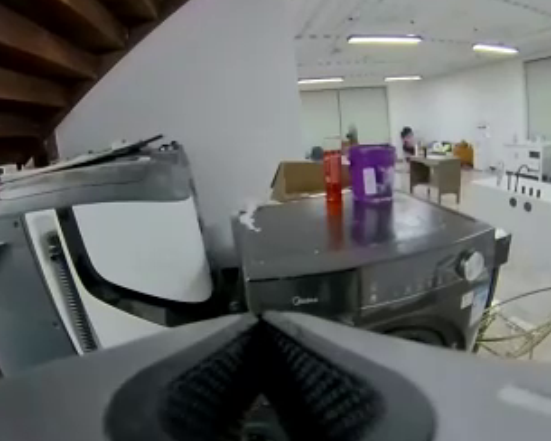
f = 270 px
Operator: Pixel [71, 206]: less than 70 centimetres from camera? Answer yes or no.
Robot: Yes.
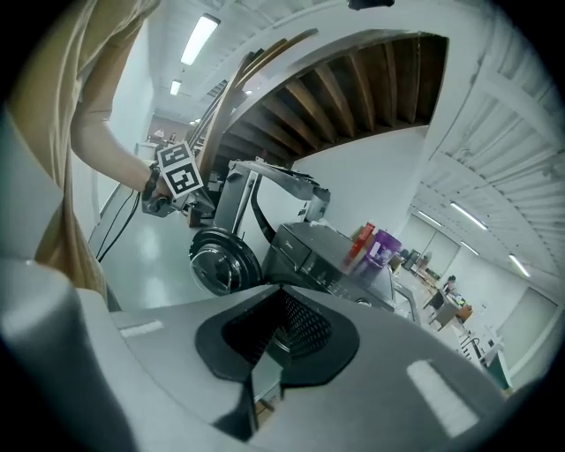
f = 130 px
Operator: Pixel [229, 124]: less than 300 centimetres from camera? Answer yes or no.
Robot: Yes.
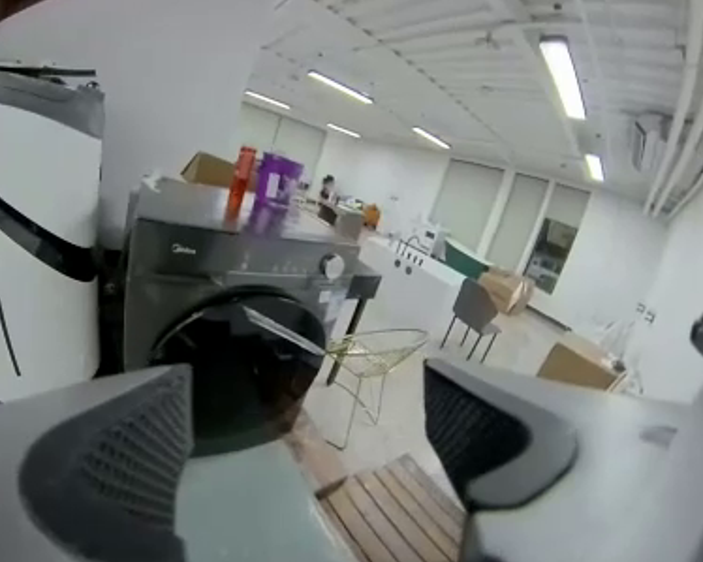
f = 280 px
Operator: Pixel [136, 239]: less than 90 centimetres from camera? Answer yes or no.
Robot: Yes.
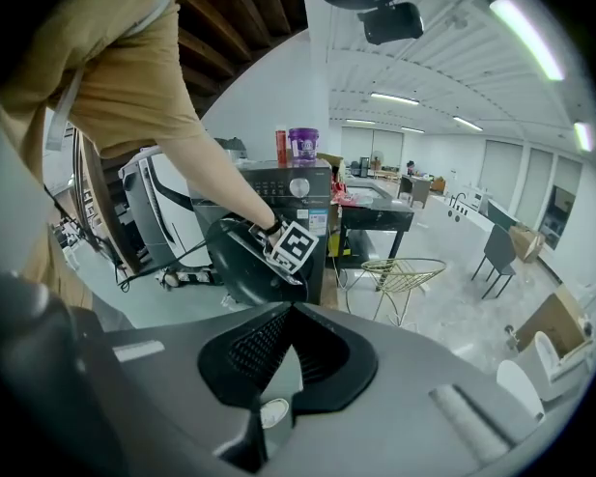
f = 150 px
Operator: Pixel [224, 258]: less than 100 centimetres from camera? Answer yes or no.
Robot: Yes.
